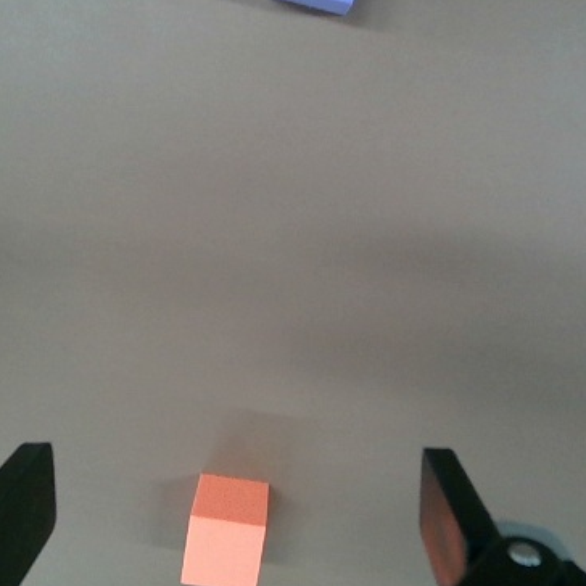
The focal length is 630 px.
Hey, the gripper's getting a bit close to the orange block @ (227, 512) — which way should it scoot sideways to back off?
=> right
Which vertical direction in image space decreases the gripper's distance from the orange block @ (227, 512)?
=> down
